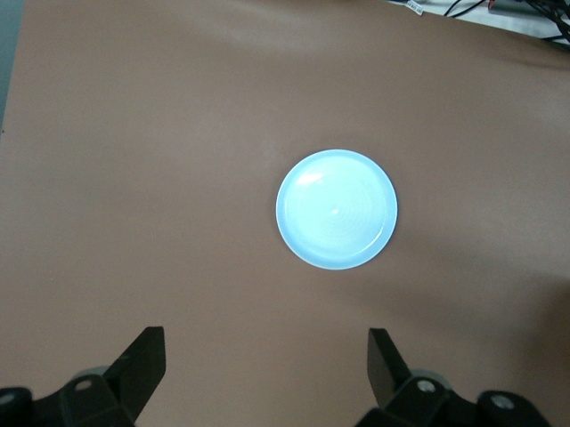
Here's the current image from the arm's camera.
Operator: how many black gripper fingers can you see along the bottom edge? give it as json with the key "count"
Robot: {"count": 2}
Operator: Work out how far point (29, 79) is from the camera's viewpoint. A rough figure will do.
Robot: 622mm
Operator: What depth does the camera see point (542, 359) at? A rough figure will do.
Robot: 519mm
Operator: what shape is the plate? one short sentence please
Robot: the plate is round.
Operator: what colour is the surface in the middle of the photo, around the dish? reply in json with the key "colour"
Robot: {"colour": "brown"}
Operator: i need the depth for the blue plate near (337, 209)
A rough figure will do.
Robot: 543mm
